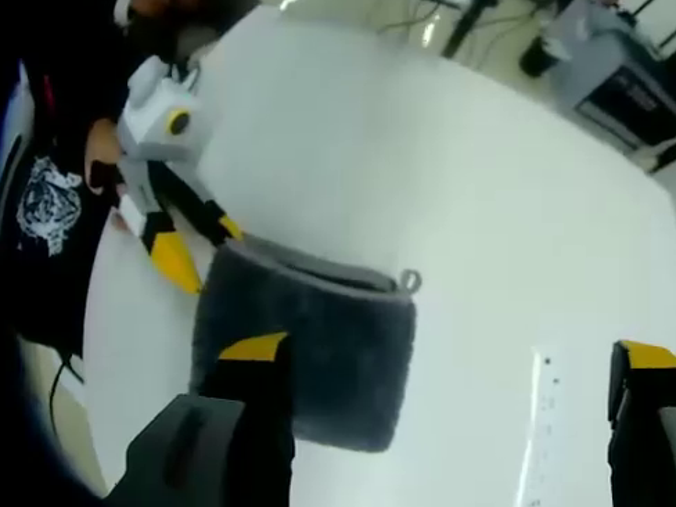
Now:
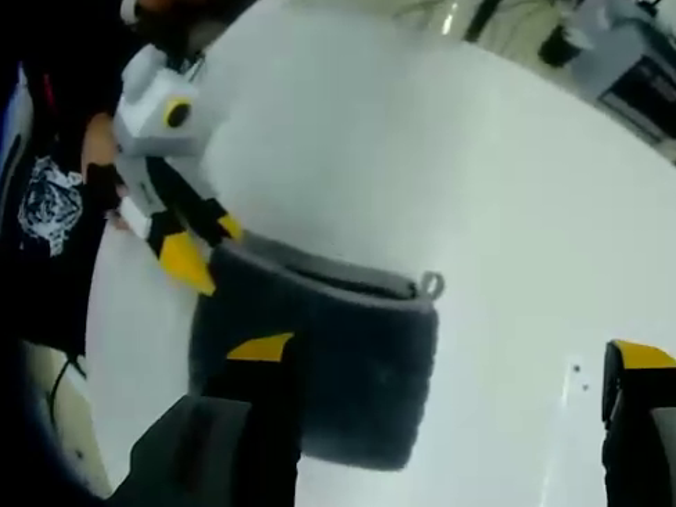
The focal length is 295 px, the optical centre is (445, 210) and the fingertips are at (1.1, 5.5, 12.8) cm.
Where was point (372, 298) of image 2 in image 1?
[356, 291]
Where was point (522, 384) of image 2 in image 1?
[496, 375]
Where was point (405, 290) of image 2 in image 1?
[385, 284]
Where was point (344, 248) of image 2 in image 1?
[328, 246]
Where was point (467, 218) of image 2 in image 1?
[442, 221]
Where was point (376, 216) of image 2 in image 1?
[358, 218]
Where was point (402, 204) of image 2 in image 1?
[382, 207]
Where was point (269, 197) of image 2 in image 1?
[261, 199]
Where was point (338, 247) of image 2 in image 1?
[323, 245]
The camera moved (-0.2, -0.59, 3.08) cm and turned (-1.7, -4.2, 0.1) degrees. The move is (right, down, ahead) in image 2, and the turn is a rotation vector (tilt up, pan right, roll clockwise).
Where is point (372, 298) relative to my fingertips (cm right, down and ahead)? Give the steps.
Match in image 1: (356, 291)
Lens distortion: small
Without the rotation = (356, 291) rotated by (1.7, 4.2, -0.1) degrees = (380, 280)
Parallax in y = 280 - 298 = -18 px
Pixels from centre = 280 - 210 = 70 px
Depth = (focal length × move down - pixels from centre × move ahead) / parallax = (295 × (-0.59) - 70 × 3.08) / (-18) = (-174.05 - 215.6) / (-18) = -389.65 / (-18) = 21.6 cm
Right of the camera ≈ -5.7 cm
Down from the camera ≈ 6.9 cm
Offset = (right, down, depth) - fingertips = (-5.7, 6.9, 21.6) - (1.1, 5.5, 12.8) = (-6.8, 1.4, 8.8) cm
Would closing now pinch that exact spot? no
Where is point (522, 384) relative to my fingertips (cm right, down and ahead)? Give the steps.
Match in image 1: (496, 375)
Lens distortion: too large to triangulate
Depth by eye ≈ 27.4 cm
Right of the camera ≈ 8.4 cm
Down from the camera ≈ 19.0 cm
Offset = (right, down, depth) - fingertips = (8.4, 19.0, 27.4) - (1.1, 5.5, 12.8) = (7.3, 13.5, 14.6) cm
Would closing now pinch that exact spot? no
